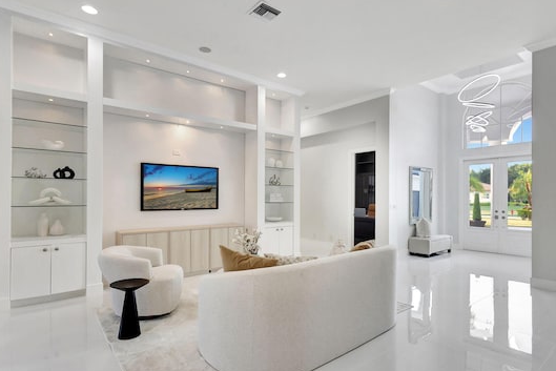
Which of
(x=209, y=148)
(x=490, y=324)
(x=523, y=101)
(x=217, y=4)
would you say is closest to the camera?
(x=490, y=324)

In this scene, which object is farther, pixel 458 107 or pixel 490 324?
pixel 458 107

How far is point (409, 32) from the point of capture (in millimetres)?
4303

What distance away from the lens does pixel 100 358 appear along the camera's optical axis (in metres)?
2.54

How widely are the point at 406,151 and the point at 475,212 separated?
8.23 feet

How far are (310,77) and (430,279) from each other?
4.14 m

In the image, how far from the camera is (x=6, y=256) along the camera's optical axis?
3.70m

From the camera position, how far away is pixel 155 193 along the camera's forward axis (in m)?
5.14

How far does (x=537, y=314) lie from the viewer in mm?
3409

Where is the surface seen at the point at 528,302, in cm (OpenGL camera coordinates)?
(318, -148, -382)

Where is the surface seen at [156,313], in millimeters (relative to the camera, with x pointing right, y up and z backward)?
(-1282, -1358, -3303)

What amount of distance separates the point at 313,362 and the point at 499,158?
23.8 feet

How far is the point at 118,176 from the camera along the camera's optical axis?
486cm

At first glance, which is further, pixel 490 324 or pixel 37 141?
pixel 37 141

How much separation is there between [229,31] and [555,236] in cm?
536

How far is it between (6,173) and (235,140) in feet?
11.2

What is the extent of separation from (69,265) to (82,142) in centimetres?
165

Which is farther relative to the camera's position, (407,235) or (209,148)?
(407,235)

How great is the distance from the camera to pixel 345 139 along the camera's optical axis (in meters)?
7.80

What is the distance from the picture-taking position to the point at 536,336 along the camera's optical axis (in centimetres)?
286

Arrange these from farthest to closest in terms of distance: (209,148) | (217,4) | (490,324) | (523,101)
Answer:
(523,101) > (209,148) > (217,4) > (490,324)

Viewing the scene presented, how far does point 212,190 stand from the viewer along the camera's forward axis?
19.0ft

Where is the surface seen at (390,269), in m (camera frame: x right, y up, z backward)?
(1.13, -0.84, -3.07)
